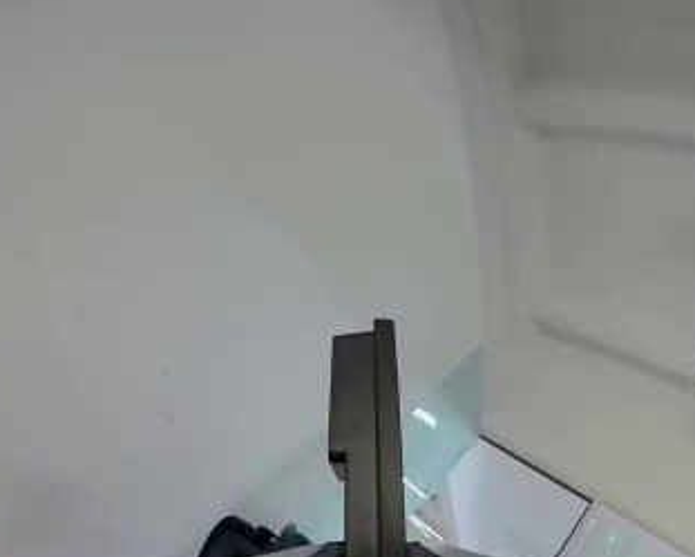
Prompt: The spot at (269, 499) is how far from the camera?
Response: ~110.6 centimetres

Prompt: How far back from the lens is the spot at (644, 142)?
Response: ~151.2 centimetres

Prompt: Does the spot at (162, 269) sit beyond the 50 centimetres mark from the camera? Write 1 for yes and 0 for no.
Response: 1

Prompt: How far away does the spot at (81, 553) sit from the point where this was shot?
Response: ~68.6 centimetres

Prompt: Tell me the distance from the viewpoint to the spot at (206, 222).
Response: ~89.0 centimetres

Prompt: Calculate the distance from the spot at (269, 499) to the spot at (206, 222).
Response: ~102.2 centimetres

